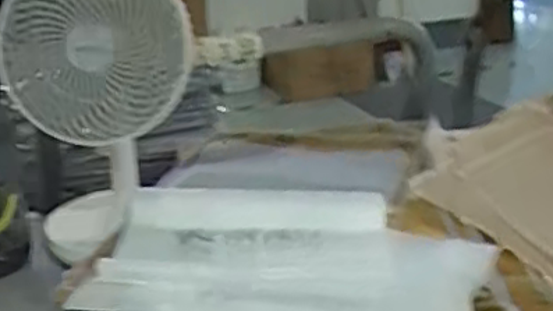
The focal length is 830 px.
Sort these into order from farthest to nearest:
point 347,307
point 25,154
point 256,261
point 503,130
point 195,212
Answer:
point 25,154
point 503,130
point 195,212
point 256,261
point 347,307

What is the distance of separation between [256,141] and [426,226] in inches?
10.29

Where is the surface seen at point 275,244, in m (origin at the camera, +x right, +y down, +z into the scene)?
(-0.001, 0.074, 0.698)

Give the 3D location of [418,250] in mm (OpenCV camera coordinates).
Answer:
(113, 75, 674)

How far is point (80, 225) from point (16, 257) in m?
0.078

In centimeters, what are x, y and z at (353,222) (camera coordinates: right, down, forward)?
(6.6, 5.8, 72.7)

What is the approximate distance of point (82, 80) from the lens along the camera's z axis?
69.2 centimetres

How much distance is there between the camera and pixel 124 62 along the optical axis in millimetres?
676

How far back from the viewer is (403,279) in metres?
0.625

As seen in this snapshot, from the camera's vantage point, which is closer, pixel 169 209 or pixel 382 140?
pixel 169 209

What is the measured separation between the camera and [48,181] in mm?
1117

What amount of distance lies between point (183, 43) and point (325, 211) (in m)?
0.202

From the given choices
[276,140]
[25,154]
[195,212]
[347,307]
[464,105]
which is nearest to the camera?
[347,307]

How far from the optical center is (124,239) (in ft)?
2.377

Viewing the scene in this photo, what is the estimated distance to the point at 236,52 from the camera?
2.926 ft

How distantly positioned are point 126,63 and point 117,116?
44mm

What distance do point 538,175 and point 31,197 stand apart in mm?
697

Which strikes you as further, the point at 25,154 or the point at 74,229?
the point at 25,154

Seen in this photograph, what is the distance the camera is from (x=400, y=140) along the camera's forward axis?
88.8 centimetres

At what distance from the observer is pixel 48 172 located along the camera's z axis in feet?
3.615

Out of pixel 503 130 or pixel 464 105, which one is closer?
pixel 503 130

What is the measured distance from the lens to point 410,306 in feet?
1.953

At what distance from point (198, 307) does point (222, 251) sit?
0.277 feet
